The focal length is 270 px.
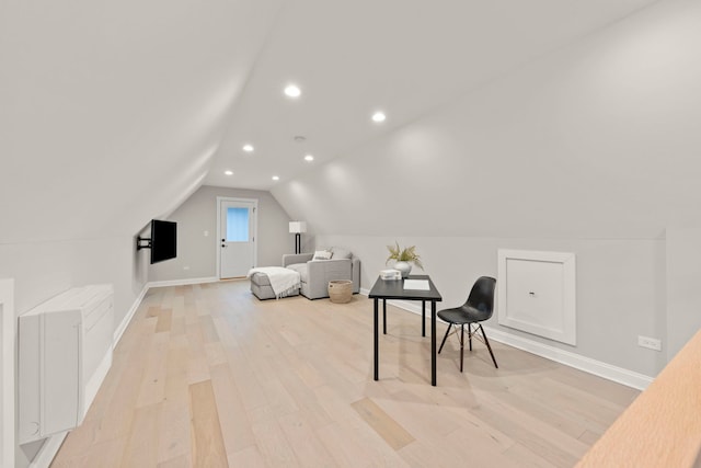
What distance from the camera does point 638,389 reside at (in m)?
2.01

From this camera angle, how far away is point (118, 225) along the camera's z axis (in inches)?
107

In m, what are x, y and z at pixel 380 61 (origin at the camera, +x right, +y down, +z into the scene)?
(0.21, -1.20, 1.86)

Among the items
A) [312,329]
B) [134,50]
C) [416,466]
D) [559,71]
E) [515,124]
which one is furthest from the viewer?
[312,329]

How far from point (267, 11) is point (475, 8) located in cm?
111

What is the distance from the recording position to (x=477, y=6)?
4.52 ft

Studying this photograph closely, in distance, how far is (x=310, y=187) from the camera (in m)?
5.25

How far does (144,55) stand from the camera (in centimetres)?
95

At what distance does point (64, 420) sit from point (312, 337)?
6.53 ft

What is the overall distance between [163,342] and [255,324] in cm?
96

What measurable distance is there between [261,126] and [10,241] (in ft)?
7.60

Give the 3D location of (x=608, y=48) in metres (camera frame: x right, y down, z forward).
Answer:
(1.48, -1.06, 1.52)

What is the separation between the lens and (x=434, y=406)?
1.81 m

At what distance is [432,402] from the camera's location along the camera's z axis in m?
1.84

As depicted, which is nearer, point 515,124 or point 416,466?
point 416,466

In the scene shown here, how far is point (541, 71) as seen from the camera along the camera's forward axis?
5.78 ft

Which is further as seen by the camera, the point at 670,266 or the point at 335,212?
the point at 335,212

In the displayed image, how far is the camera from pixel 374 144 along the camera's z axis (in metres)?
3.26

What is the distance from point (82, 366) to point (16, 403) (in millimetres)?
236

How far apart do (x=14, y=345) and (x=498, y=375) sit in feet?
9.76

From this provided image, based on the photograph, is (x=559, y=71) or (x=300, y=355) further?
(x=300, y=355)

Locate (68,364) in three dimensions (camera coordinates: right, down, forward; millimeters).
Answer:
(-1380, 638, 1299)

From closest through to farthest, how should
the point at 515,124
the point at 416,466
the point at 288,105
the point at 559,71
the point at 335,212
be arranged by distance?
the point at 416,466
the point at 559,71
the point at 515,124
the point at 288,105
the point at 335,212
